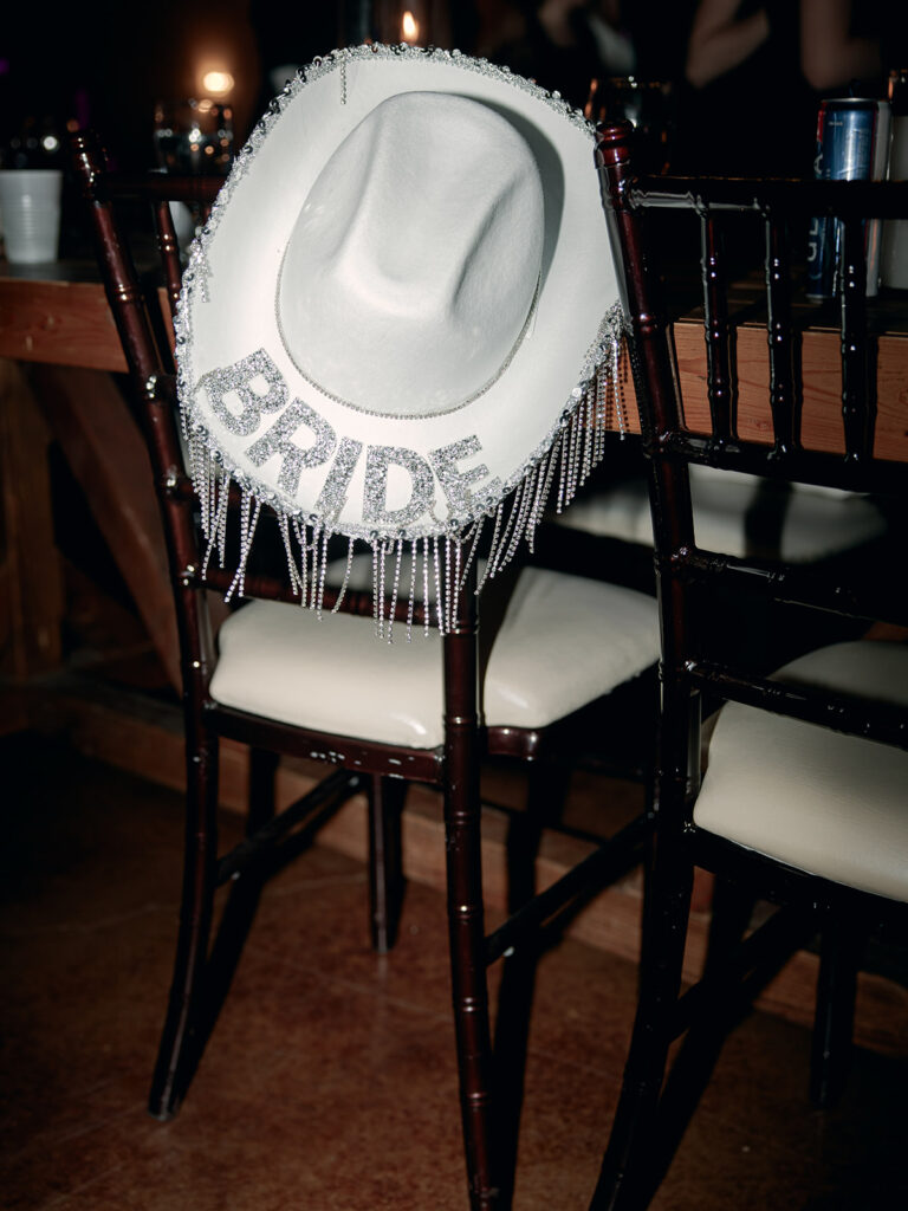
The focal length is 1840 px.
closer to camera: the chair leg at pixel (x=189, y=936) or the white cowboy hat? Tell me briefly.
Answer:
The white cowboy hat, by the look of it.
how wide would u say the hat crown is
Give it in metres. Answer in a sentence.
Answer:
I'd estimate 0.17m.
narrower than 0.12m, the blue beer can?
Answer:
yes
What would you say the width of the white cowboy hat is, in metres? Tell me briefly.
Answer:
Roughly 0.31m.
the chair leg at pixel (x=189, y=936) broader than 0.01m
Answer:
yes
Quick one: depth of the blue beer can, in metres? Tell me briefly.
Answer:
Around 1.43m.
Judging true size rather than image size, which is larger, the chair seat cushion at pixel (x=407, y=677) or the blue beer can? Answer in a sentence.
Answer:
I'd go with the chair seat cushion.
